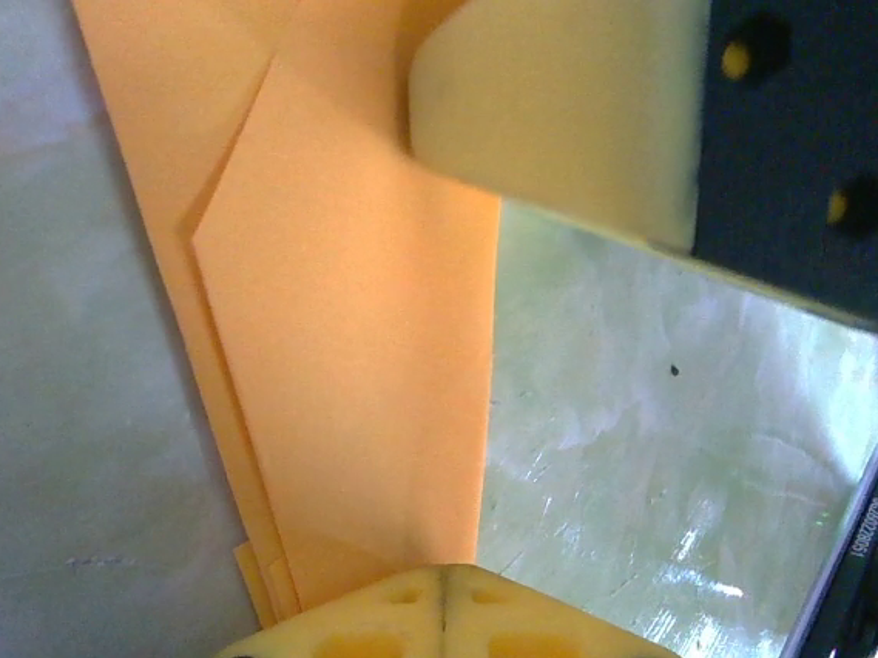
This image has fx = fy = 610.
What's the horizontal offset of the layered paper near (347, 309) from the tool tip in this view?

0.5 inches to the left to line up with the layered paper near (347, 309).

